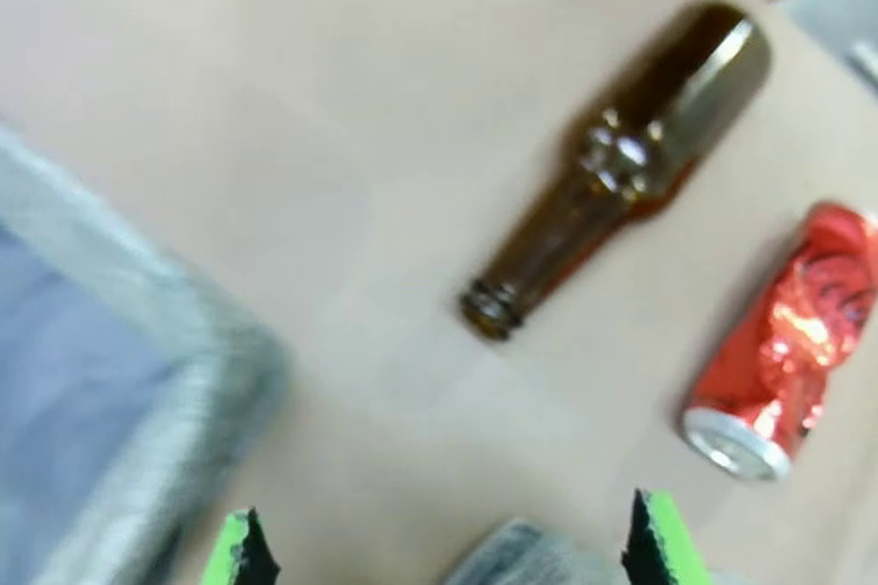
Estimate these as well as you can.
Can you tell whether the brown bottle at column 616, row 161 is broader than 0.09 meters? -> No
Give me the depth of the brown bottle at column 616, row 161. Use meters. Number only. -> 0.244
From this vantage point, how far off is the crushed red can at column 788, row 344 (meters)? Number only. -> 0.243
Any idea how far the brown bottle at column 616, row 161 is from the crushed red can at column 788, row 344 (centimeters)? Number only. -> 10.4
